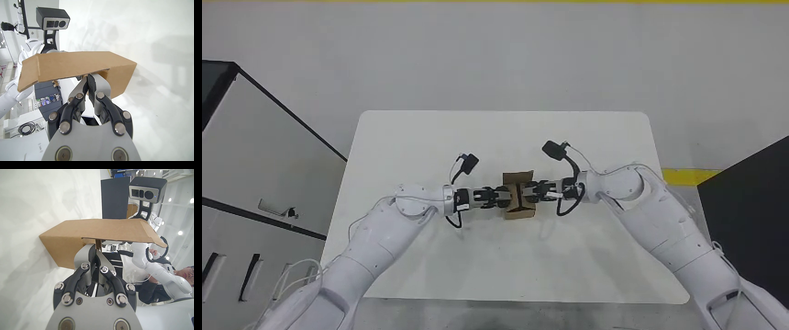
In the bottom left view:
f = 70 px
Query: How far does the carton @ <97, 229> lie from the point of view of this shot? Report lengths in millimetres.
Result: 112 millimetres
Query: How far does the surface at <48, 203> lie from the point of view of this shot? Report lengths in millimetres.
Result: 130 millimetres
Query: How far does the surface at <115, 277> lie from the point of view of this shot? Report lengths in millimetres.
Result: 78 millimetres
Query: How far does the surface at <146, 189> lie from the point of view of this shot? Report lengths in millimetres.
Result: 128 millimetres
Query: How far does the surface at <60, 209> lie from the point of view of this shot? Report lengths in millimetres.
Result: 158 millimetres
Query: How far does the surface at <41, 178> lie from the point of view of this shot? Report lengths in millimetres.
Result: 109 millimetres
